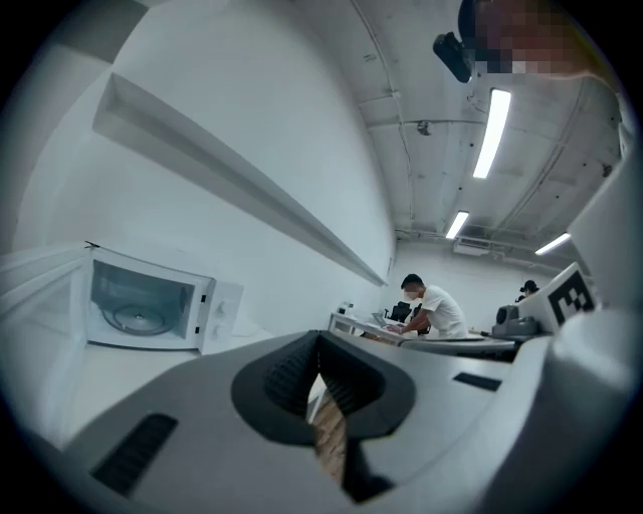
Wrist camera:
In this photo, does the spot at 416,186 lie less than 20 ft from the point the shot was taken from? (Y/N)
=> Y
Relative to the camera, is the spot at 400,147 farther off than the spot at 292,238? (Y/N)
=> Y
For the spot at 313,246 and the spot at 461,232, whose distance to the camera is larger?
=> the spot at 461,232
Is the spot at 372,292 at less than 20 ft from the camera? (Y/N)
=> Y
Find the distance between the spot at 420,228 and the camera.
=> about 12 ft
How far is the spot at 416,186 located from the spot at 313,246?
=> about 8 ft
